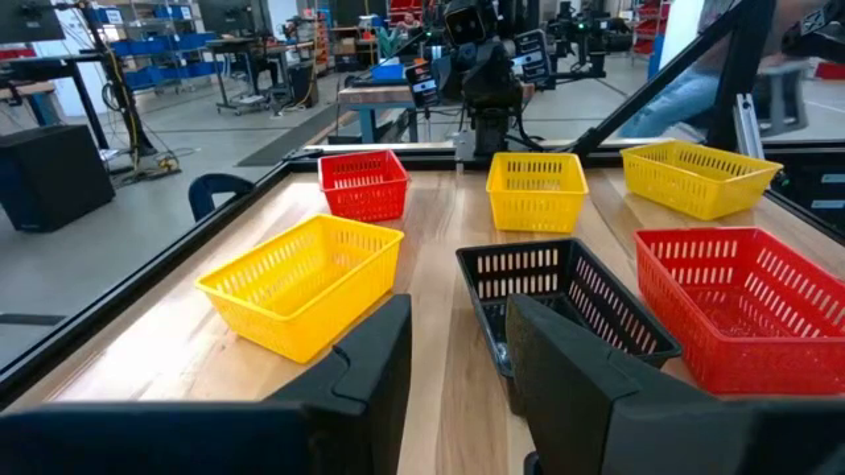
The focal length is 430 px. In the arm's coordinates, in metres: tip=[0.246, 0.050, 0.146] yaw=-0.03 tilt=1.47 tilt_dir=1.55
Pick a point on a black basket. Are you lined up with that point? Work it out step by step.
Black basket: at (552, 271)
Going straight down, the gripper lands: below the picture
Offset right in the picture ≈ 0.098 m
Offset up in the picture ≈ 0.254 m
Picture right, in the arm's axes = (cos(yaw), sin(yaw)) = (cos(-0.03), sin(-0.03)) = (1.000, -0.030)
Picture up, in the arm's axes = (-sin(yaw), cos(yaw)) = (0.030, 1.000)
Move = offset right · picture right + offset up · picture up = 0.098 · (1.000, -0.030) + 0.254 · (0.030, 1.000) = (0.106, 0.251) m
New position = tip + move = (0.246, 0.050) + (0.106, 0.251) = (0.352, 0.301) m
Distance to move = √(0.106² + 0.251²) = 0.272 m
Lined up (within 0.02 m)? 0.272 ≥ 0.02, so no
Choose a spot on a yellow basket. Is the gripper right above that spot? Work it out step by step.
Yellow basket: at (288, 294)
Going straight down, the gripper lands: below the picture
Offset right in the picture ≈ -0.156 m
Offset up in the picture ≈ 0.267 m
Picture right, in the arm's axes = (cos(yaw), sin(yaw)) = (cos(-0.03), sin(-0.03)) = (1.000, -0.030)
Picture up, in the arm's axes = (-sin(yaw), cos(yaw)) = (0.030, 1.000)
Move = offset right · picture right + offset up · picture up = -0.156 · (1.000, -0.030) + 0.267 · (0.030, 1.000) = (-0.148, 0.272) m
New position = tip + move = (0.246, 0.050) + (-0.148, 0.272) = (0.098, 0.322) m
Distance to move = √((-0.148)² + 0.272²) = 0.310 m
Lined up (within 0.02 m)? 0.310 ≥ 0.02, so no
